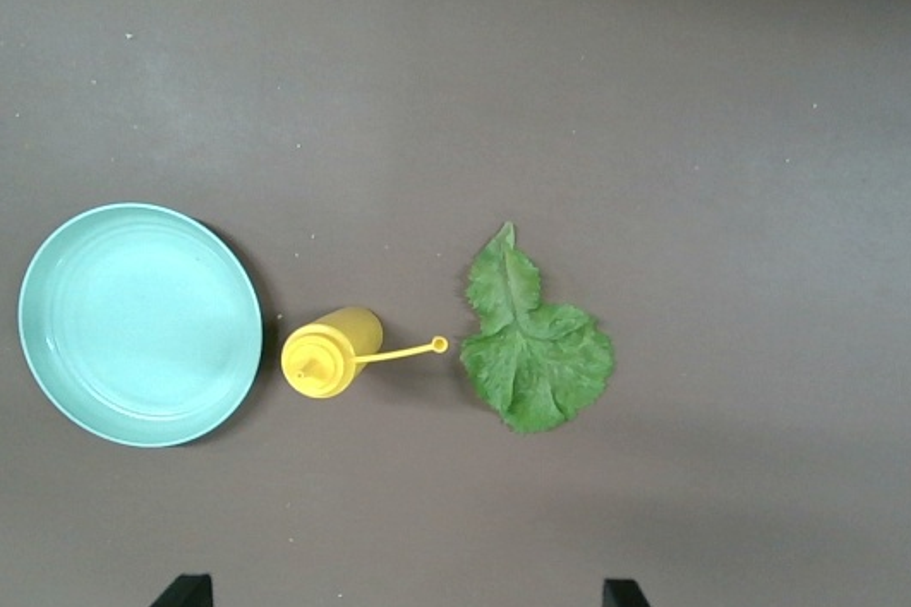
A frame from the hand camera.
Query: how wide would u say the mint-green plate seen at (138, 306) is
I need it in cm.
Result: I'd put it at 19.8 centimeters.
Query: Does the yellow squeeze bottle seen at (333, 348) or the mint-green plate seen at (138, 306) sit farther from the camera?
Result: That's the mint-green plate.
